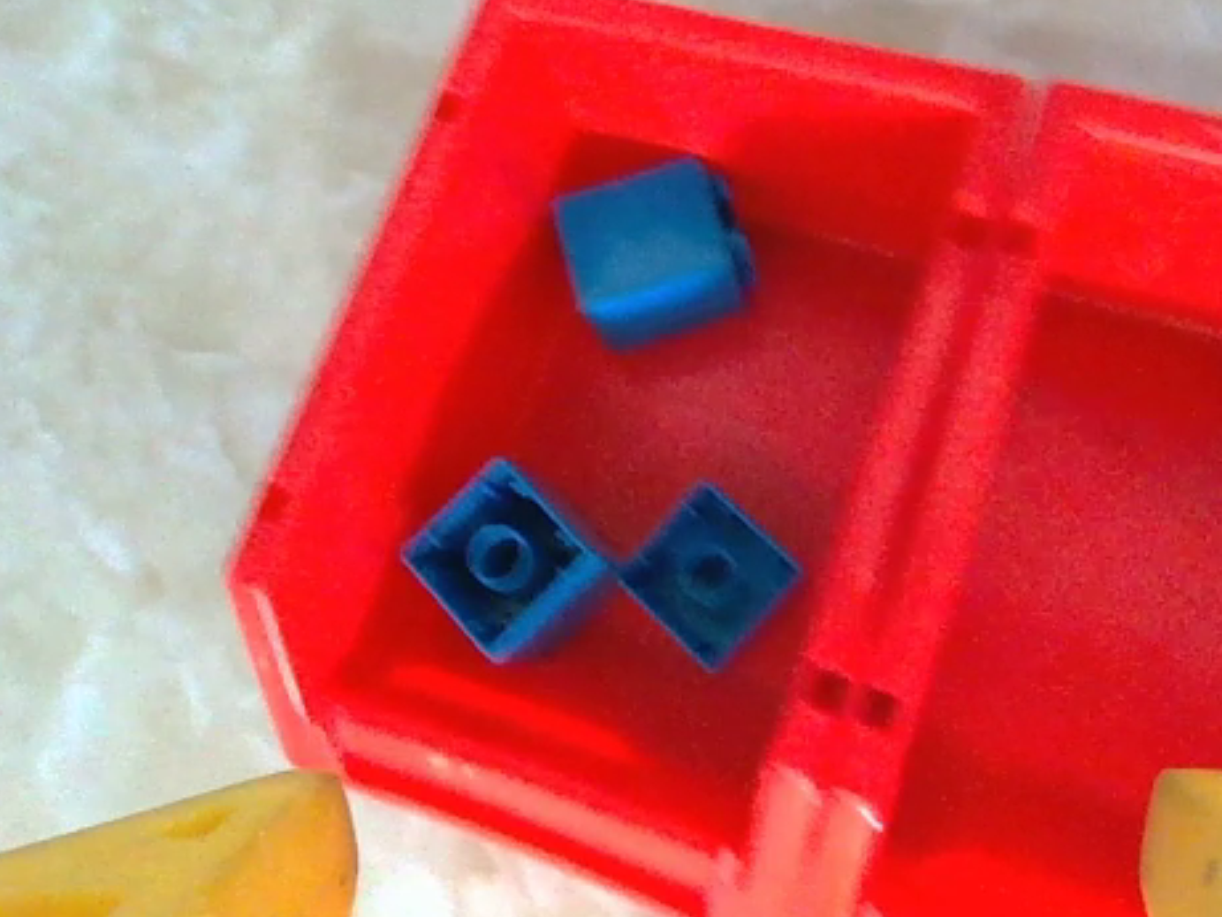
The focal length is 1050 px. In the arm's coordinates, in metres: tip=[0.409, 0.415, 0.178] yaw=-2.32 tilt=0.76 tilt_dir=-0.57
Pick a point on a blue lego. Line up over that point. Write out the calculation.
Blue lego: at (653, 245)
Going straight down, the gripper lands at: (833, 787)
Offset right in the image: about -0.043 m
Offset up in the image: about 0.124 m
Image right, in the arm's axes = (cos(yaw), sin(yaw)) = (cos(-2.32), sin(-2.32)) = (-0.681, -0.732)
Image up, in the arm's axes = (-sin(yaw), cos(yaw)) = (0.732, -0.681)
Move = offset right * image right + offset up * image up = -0.043 * (-0.681, -0.732) + 0.124 * (0.732, -0.681) = (0.120, -0.053) m
Target = tip + move = (0.409, 0.415) + (0.120, -0.053) = (0.529, 0.362) m
Length of the move = sqrt(0.120^2 + (-0.053)^2) = 0.131 m
Lined up before moving (within 0.02 m)? 0.131 >= 0.02, so no
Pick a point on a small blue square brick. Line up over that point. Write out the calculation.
Small blue square brick: at (711, 576)
Going straight down, the gripper lands at: (833, 787)
Offset right in the image: about -0.032 m
Offset up in the image: about 0.046 m
Image right, in the arm's axes = (cos(yaw), sin(yaw)) = (cos(-2.32), sin(-2.32)) = (-0.681, -0.732)
Image up, in the arm's axes = (-sin(yaw), cos(yaw)) = (0.732, -0.681)
Move = offset right * image right + offset up * image up = -0.032 * (-0.681, -0.732) + 0.046 * (0.732, -0.681) = (0.055, -0.008) m
Target = tip + move = (0.409, 0.415) + (0.055, -0.008) = (0.464, 0.407) m
Length of the move = sqrt(0.055^2 + (-0.008)^2) = 0.056 m
Lined up before moving (within 0.02 m)? 0.056 >= 0.02, so no
